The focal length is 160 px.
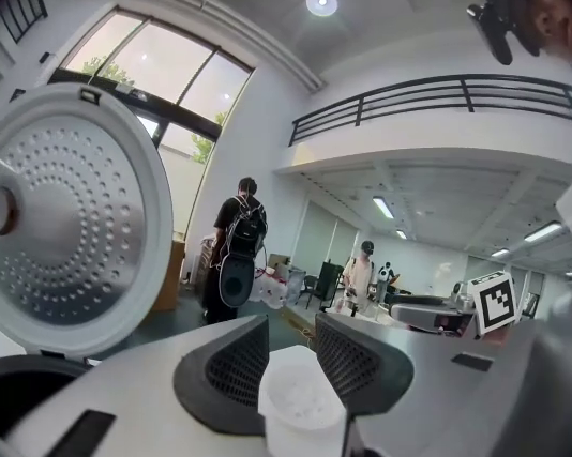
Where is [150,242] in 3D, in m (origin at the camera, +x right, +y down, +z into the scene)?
(-0.140, 0.013, 0.139)

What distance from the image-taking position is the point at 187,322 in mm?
1409

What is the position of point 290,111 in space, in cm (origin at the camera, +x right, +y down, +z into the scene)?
(9.6, -262.7, 319.9)

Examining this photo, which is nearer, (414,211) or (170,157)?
(170,157)

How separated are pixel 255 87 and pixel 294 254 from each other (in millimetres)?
3756

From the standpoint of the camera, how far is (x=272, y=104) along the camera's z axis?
2924 mm

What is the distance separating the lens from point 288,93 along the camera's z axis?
309.0 cm

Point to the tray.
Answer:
(301, 401)

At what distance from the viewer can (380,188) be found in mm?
2894

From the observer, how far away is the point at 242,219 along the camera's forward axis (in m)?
1.33

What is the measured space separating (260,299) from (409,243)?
15.984 feet

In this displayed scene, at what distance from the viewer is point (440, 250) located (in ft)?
12.27

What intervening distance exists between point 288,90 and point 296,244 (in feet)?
11.93

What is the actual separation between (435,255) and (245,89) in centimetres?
650.4

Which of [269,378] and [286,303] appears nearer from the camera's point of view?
[269,378]

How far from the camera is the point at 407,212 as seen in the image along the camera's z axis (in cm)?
339.1

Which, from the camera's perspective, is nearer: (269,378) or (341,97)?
(269,378)

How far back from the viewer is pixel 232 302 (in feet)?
4.04
